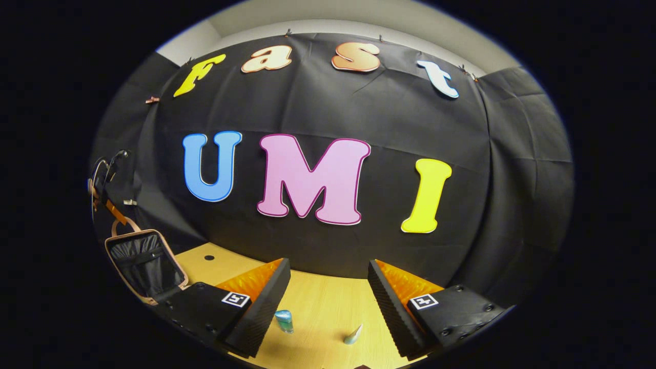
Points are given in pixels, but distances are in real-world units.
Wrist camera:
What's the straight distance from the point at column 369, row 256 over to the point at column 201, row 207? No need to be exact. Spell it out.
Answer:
Seventy-two centimetres
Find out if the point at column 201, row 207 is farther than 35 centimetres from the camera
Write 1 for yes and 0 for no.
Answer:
1
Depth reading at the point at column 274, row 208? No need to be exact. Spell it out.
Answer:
Fifty-two centimetres
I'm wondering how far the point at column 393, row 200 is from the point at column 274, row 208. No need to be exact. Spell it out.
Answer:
Thirty-nine centimetres
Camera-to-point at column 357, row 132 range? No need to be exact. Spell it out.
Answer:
Forty-seven centimetres
